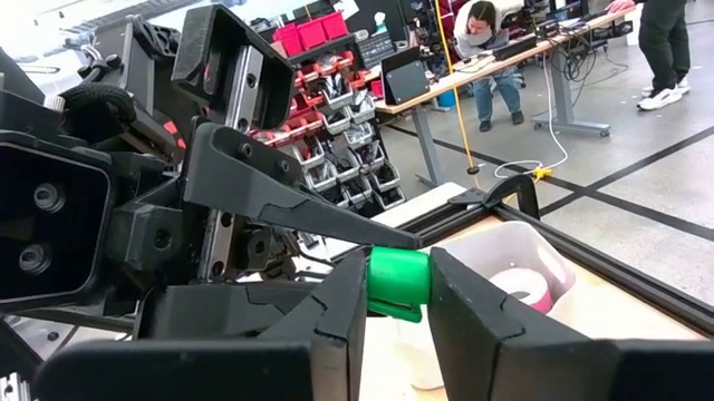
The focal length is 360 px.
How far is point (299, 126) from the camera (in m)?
2.166
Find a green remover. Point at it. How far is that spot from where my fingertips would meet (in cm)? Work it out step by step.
Where the fingertips would meet: pixel (393, 265), depth ≈ 10.9 cm
Green remover: pixel (397, 269), depth ≈ 10.1 cm
Ahead = object depth - fingertip depth = 10.1 - 10.9 = -0.8 cm
Right of the fingertips ≈ 0.0 cm
Down from the fingertips ≈ 0.0 cm
Distance = √(ahead² + right² + down²) = √((-0.8)² + 0.0² + 0.0²) = 0.8 cm
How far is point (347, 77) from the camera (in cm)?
211.1
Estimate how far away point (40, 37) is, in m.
3.890
